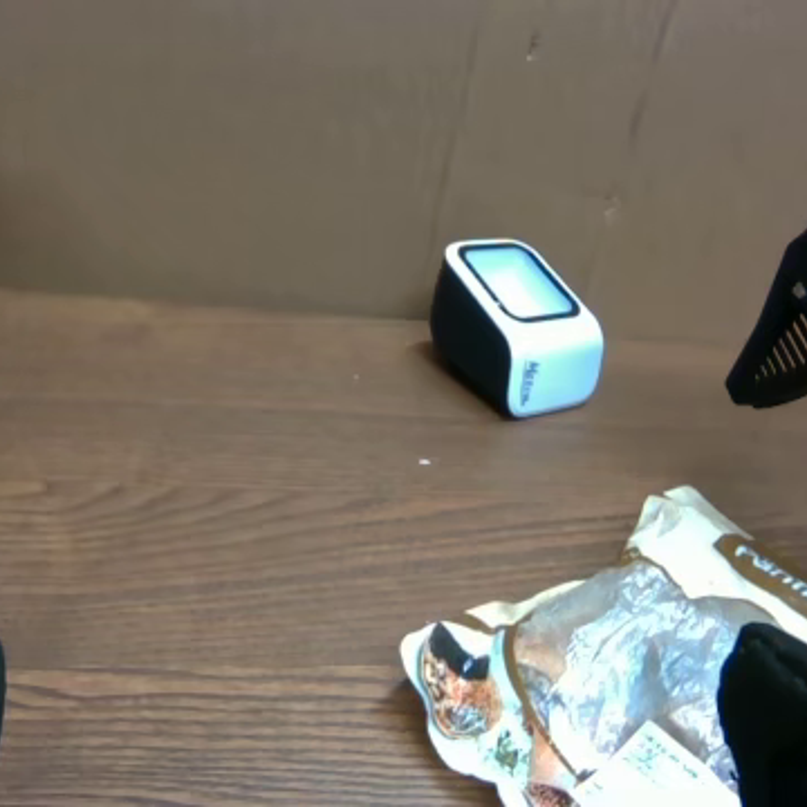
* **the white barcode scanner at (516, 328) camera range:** 49 centimeters
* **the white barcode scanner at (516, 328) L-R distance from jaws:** right 12 centimeters
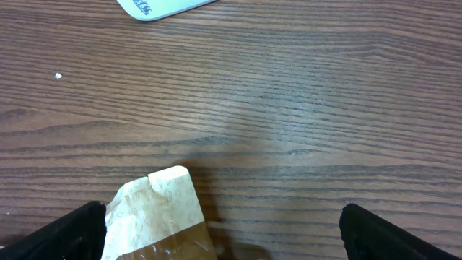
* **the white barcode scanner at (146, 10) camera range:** 19 centimeters
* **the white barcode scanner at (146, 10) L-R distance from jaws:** left 7 centimeters
